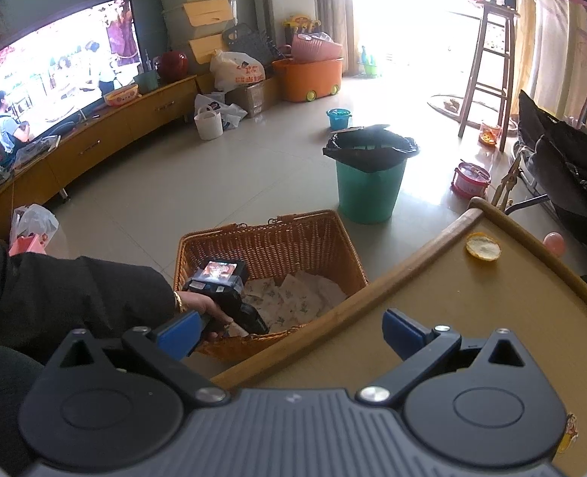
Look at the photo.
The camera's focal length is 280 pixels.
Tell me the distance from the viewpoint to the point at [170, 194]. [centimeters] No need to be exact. Depth: 116 centimeters.
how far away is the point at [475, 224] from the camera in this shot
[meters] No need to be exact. 0.25 meters or so.
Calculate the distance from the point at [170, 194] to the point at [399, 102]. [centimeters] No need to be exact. Approximately 173 centimeters.
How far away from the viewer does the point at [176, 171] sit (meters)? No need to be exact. Looks like 1.30 meters.
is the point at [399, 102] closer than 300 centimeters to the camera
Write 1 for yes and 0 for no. 1
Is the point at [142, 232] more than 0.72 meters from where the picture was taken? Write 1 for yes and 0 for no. 1
